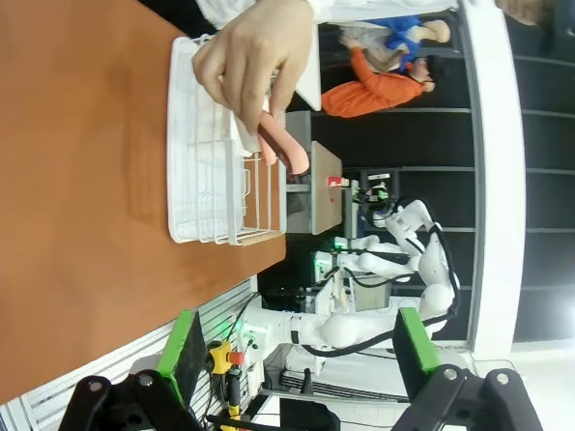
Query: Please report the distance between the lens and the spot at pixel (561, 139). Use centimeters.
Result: 388.5
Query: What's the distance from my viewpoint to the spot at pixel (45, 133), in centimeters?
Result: 36.6
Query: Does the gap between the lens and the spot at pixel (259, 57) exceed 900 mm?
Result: No.
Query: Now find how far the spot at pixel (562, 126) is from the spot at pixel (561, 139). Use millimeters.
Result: 206
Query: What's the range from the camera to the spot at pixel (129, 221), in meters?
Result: 0.533
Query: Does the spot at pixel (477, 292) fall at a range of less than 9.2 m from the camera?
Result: Yes.
